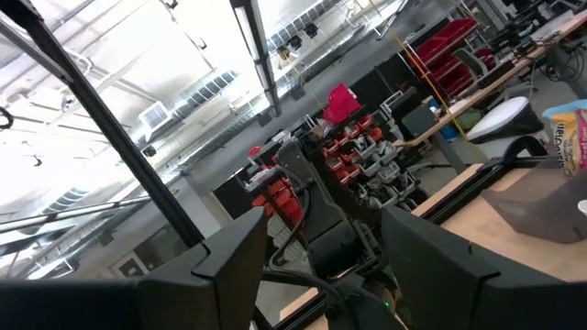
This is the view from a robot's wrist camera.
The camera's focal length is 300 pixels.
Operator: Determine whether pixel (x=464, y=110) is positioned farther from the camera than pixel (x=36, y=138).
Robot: No.
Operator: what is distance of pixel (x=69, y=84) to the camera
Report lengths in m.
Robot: Roughly 0.70 m.
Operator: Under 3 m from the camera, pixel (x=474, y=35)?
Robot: No.
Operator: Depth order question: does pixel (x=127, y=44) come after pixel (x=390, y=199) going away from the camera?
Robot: Yes.
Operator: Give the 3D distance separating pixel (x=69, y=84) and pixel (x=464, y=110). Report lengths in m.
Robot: Roughly 2.33 m.
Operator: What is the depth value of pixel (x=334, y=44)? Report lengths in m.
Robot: Roughly 4.72 m.
